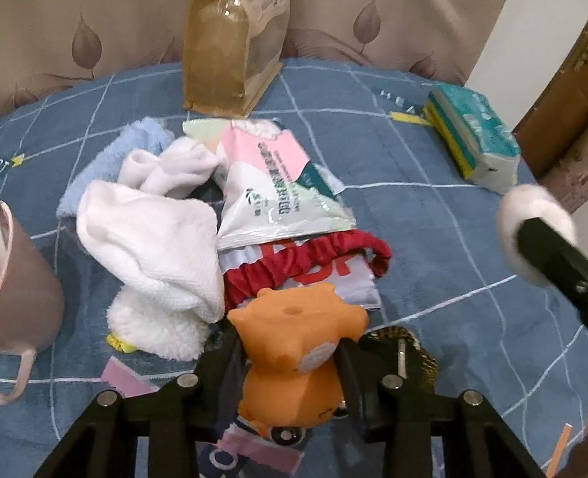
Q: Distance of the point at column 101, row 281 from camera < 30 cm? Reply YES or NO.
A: YES
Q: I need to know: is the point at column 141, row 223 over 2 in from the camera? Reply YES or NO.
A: YES
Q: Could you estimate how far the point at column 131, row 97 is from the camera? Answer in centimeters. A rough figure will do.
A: 27 cm
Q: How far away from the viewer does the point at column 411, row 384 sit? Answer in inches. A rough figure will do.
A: 3 in
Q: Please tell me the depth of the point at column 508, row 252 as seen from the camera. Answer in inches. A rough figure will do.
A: 4 in
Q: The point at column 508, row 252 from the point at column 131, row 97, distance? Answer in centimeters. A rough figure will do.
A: 40 cm
